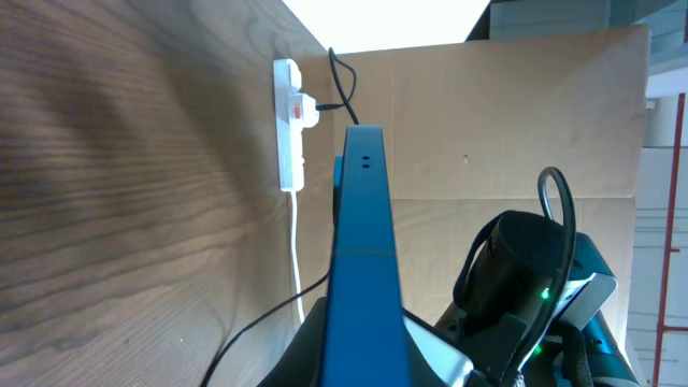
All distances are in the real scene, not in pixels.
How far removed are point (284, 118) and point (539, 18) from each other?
11.156 ft

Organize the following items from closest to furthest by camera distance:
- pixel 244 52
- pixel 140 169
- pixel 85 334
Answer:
pixel 85 334, pixel 140 169, pixel 244 52

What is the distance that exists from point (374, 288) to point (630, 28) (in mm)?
1065

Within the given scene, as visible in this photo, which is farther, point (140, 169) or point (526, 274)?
point (140, 169)

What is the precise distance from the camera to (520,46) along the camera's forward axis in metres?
0.860

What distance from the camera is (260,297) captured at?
0.480 metres

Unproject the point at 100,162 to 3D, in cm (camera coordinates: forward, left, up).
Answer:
(22.7, 16.1, 2.0)

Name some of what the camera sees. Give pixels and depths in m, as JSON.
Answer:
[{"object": "cardboard wall", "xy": [484, 118], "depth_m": 0.913}]

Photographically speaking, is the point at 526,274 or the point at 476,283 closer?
the point at 526,274

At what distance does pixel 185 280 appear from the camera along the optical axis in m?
0.314

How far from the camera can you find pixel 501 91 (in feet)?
2.921

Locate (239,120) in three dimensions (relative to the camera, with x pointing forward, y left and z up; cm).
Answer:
(42.9, 13.1, 9.0)

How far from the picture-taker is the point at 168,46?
0.974 ft

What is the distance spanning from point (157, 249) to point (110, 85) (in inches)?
4.98

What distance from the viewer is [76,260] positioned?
0.683 ft

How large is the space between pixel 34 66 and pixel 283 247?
16.66 inches

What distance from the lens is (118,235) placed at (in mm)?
241

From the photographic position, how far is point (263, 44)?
1.673 ft
